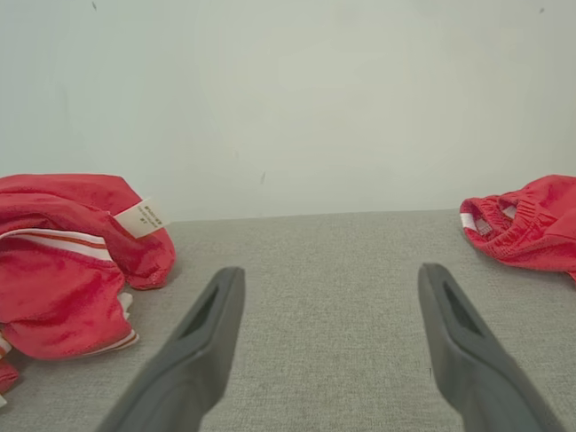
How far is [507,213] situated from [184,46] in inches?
18.72

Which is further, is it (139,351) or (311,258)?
(311,258)

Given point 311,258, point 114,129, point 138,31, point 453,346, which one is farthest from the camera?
point 114,129

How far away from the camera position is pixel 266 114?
641mm

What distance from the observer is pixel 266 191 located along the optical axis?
679mm

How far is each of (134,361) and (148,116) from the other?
1.524ft

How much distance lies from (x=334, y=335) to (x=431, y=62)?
44.5cm

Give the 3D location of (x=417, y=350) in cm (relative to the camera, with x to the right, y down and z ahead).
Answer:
(8.1, 8.5, 25.7)

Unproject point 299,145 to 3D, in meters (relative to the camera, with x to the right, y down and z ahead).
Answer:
(0.019, -0.101, 0.648)

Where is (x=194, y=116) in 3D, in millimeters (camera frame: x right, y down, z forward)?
(-129, -139, 659)

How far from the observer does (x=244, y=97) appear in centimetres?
63.8

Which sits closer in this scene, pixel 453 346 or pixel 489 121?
pixel 453 346

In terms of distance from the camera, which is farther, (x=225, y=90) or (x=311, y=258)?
(x=225, y=90)

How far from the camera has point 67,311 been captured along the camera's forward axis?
0.285m

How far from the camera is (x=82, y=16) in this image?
0.641 meters

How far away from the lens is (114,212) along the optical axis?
37.5 centimetres

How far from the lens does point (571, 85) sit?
1.828ft

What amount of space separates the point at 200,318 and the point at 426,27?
22.77 inches

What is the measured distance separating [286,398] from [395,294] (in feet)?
0.400

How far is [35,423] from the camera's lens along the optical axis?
0.247m

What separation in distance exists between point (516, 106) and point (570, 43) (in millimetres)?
99

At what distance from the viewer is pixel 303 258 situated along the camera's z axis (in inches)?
15.12

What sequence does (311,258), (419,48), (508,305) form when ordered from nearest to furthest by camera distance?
1. (508,305)
2. (311,258)
3. (419,48)
